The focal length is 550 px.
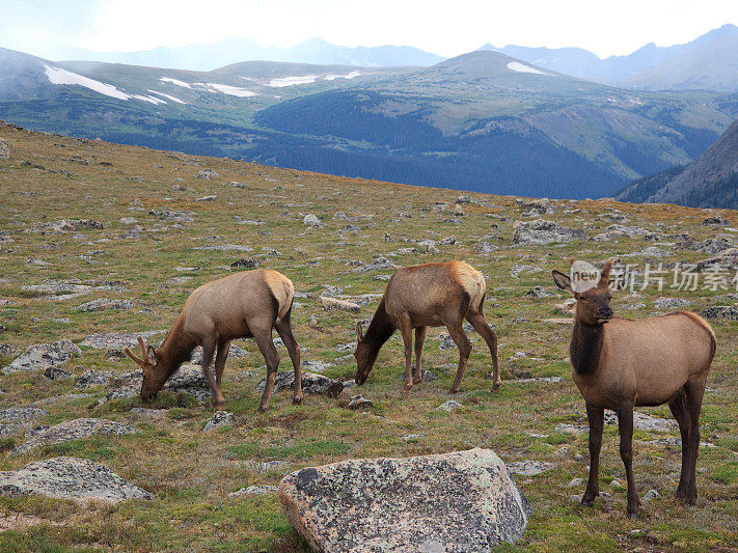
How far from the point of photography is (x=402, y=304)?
19208 millimetres

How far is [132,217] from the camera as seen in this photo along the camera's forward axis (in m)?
58.7

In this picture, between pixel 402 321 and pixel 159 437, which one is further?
pixel 402 321

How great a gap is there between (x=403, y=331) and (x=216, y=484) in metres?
9.08

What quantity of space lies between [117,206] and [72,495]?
6067cm

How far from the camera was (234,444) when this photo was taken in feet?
45.9

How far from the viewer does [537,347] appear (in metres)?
22.9

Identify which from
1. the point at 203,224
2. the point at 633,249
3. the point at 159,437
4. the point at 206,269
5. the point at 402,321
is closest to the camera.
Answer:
the point at 159,437

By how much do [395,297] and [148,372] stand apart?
8.39 meters

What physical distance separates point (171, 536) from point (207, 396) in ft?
29.8

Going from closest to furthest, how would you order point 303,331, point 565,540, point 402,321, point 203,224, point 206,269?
point 565,540 < point 402,321 < point 303,331 < point 206,269 < point 203,224

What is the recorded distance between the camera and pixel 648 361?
10346mm

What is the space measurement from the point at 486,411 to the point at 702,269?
28978 mm

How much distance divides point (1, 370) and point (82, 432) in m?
7.73

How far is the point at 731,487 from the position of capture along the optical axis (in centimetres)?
1082

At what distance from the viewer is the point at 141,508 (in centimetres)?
1038

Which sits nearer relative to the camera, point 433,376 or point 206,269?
point 433,376

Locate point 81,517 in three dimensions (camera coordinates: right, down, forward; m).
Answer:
(-5.04, 4.23, 9.82)

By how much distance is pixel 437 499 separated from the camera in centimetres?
874

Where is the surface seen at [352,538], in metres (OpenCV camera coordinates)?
(-0.24, 3.82, 8.02)

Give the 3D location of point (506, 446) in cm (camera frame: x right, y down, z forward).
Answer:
(340, 422, 1355)

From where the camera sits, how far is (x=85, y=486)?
1100cm
